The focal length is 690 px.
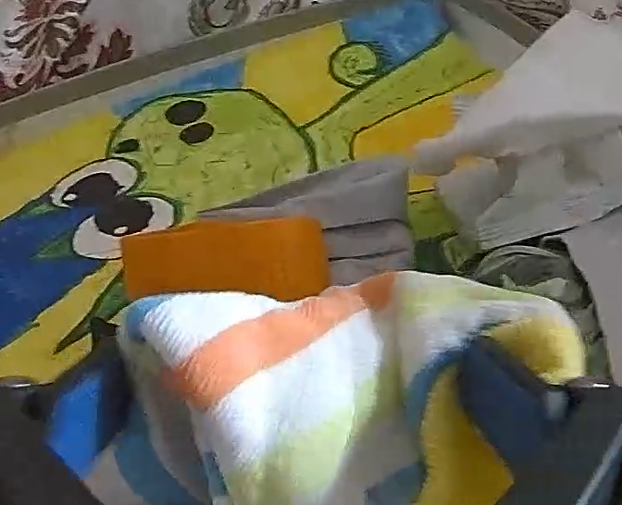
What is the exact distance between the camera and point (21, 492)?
70 millimetres

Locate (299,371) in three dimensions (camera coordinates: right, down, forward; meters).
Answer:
(-0.002, 0.023, 0.132)

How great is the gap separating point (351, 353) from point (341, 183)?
132 millimetres

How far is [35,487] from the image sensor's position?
71 millimetres

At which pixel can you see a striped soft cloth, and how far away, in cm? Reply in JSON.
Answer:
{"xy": [339, 399], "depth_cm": 13.2}

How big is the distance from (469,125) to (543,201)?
0.04m

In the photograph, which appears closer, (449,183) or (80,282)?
(449,183)

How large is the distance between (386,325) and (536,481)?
0.232ft

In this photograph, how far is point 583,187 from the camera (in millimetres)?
229

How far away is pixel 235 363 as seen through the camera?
5.05 inches

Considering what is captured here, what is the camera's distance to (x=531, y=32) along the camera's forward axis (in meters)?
0.35

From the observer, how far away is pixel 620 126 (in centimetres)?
22.5

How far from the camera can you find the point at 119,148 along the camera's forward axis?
37.5cm

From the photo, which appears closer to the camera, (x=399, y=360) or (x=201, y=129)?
(x=399, y=360)

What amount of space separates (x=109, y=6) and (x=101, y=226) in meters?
0.18

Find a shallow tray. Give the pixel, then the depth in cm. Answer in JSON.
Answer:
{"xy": [195, 59], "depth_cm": 40.1}

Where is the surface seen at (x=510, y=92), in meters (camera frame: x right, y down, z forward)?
(0.070, -0.055, 0.231)

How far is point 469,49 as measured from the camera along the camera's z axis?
0.40 meters

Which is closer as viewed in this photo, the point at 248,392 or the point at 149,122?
the point at 248,392
